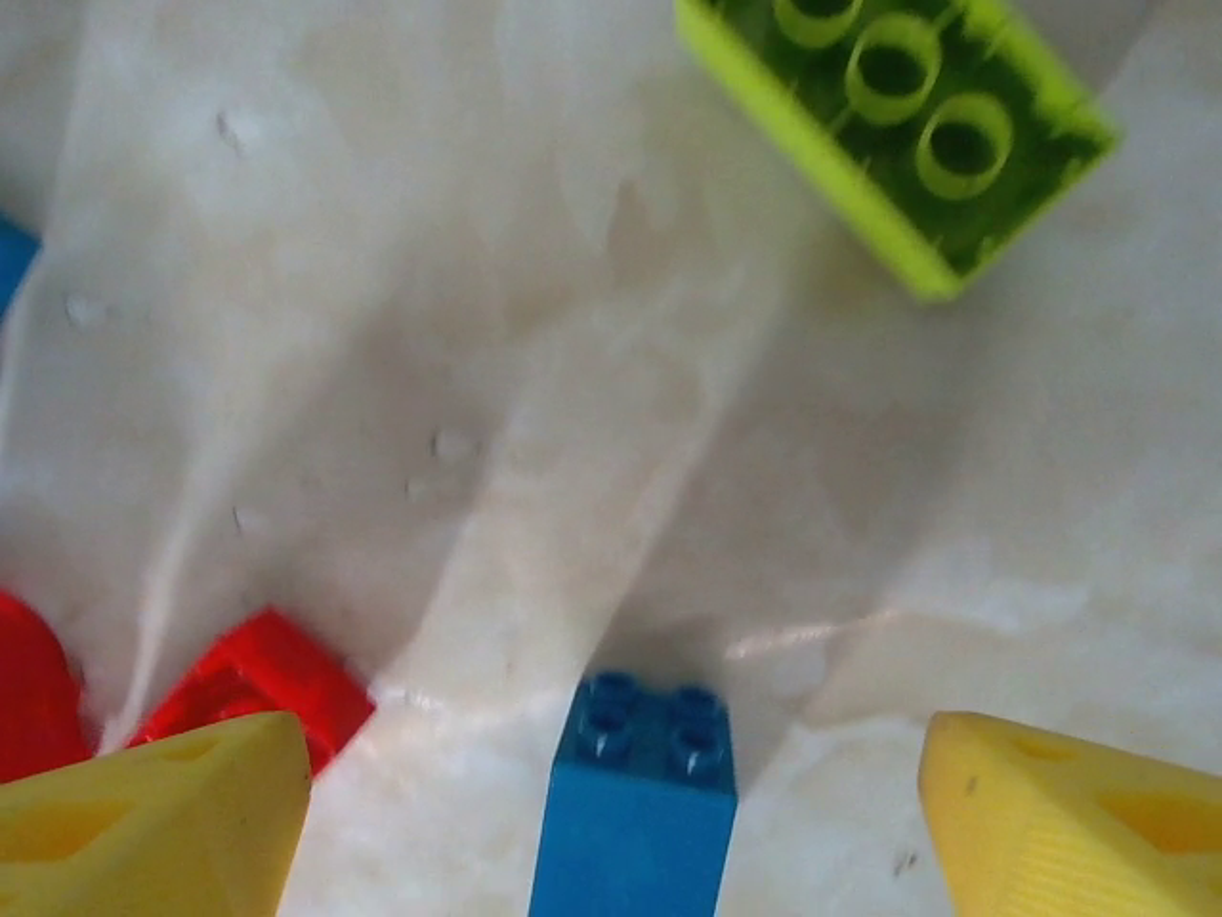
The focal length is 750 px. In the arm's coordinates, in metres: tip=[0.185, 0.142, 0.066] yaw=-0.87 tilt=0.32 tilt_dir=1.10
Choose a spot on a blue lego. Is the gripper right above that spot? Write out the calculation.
Blue lego: at (642, 797)
Spot straight below the gripper: (651, 595)
Offset right in the picture: about 0.001 m
Offset up in the picture: about -0.025 m
Picture right, in the arm's axes = (cos(yaw), sin(yaw)) = (cos(-0.87), sin(-0.87)) = (0.645, -0.764)
Picture up, in the arm's axes = (-sin(yaw), cos(yaw)) = (0.764, 0.645)
Move = offset right * picture right + offset up * picture up = 0.001 * (0.645, -0.764) + (-0.025) * (0.764, 0.645) = (-0.018, -0.017) m
Goal = tip + move = (0.185, 0.142) + (-0.018, -0.017) = (0.167, 0.125) m
Distance to move = sqrt((-0.018)^2 + (-0.017)^2) = 0.025 m
Lined up (within 0.02 m)? 0.025 >= 0.02, so no
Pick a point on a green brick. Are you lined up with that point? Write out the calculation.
Green brick: at (930, 113)
Spot straight below the gripper: (651, 595)
Offset right in the picture: about 0.045 m
Offset up in the picture: about 0.085 m
Picture right, in the arm's axes = (cos(yaw), sin(yaw)) = (cos(-0.87), sin(-0.87)) = (0.645, -0.764)
Picture up, in the arm's axes = (-sin(yaw), cos(yaw)) = (0.764, 0.645)
Move = offset right * picture right + offset up * picture up = 0.045 * (0.645, -0.764) + 0.085 * (0.764, 0.645) = (0.094, 0.020) m
Goal = tip + move = (0.185, 0.142) + (0.094, 0.020) = (0.279, 0.162) m
Distance to move = sqrt(0.094^2 + 0.020^2) = 0.096 m
Lined up (within 0.02 m)? 0.096 >= 0.02, so no
